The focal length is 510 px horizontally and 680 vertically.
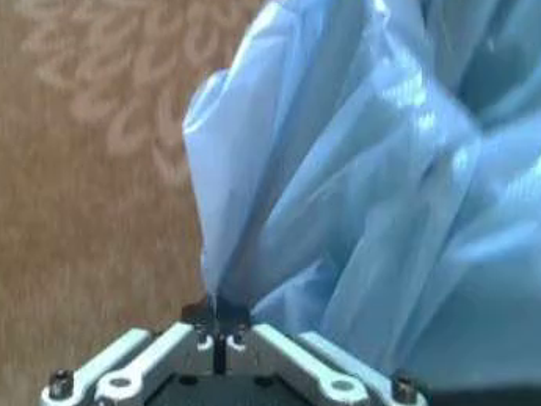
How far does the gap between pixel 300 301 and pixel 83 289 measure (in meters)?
0.247

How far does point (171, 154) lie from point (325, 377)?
1.139ft

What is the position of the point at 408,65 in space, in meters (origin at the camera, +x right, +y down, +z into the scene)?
(0.043, -0.033, 0.170)

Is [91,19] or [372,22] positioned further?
[91,19]

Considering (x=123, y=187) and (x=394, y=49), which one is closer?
(x=394, y=49)

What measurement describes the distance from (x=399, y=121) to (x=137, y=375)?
0.098 meters

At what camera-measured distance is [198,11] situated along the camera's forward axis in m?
0.553

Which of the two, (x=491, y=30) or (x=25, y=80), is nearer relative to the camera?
(x=491, y=30)

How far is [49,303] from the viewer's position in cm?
37.2

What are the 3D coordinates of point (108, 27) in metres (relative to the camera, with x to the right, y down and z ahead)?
(-0.171, -0.140, 0.518)

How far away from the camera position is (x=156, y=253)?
1.349ft

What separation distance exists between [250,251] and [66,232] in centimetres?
26.1

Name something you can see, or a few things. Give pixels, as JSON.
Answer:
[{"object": "bag", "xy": [463, 127]}]

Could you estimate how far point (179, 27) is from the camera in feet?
1.762

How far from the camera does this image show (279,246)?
0.190 m

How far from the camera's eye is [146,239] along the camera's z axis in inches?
16.35

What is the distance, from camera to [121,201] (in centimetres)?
42.6

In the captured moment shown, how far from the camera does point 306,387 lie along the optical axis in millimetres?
137
